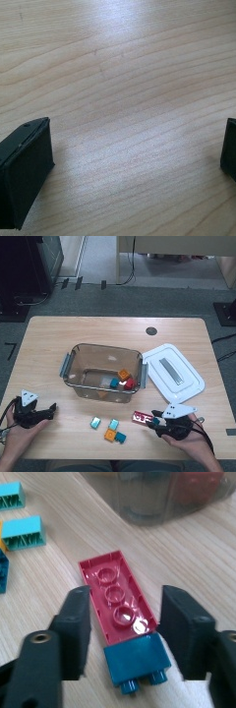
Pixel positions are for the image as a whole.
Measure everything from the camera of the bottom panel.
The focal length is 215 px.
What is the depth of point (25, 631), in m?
0.14
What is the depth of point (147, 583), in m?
0.15
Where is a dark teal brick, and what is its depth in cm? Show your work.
Position in the image: (137, 659)
Opposite edges: (110, 672), (166, 654)
Span in the image = √((166 − 110)² + (672 − 654)²) = 59 px
Actual span ≈ 3.0 cm
Depth = focal length × actual span / span in the image = 215 × 3.0 / 59 = 10.9 cm
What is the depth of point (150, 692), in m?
0.12
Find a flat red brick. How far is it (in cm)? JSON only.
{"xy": [117, 594], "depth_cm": 14.0}
